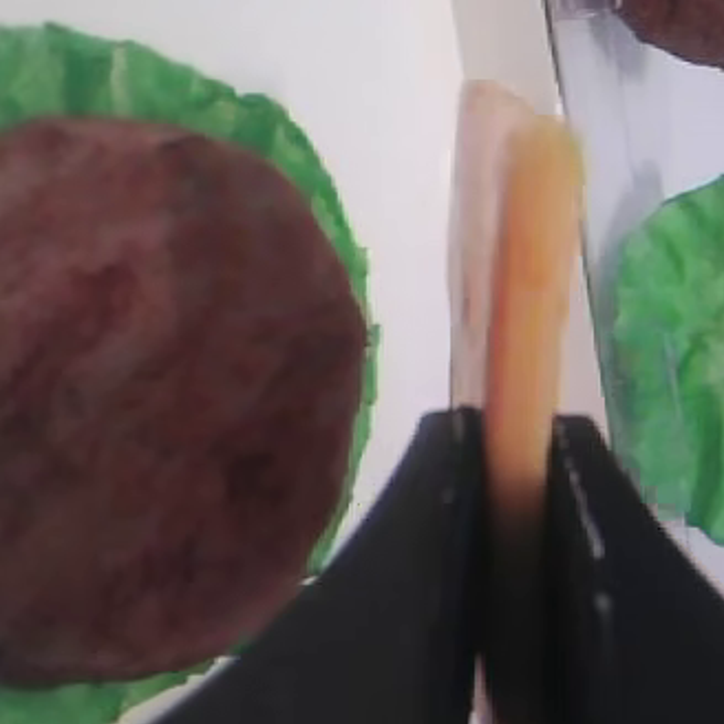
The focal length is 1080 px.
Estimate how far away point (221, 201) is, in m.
0.18
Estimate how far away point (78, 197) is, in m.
0.17
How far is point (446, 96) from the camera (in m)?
0.28
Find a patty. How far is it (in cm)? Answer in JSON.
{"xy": [82, 391], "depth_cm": 16.9}
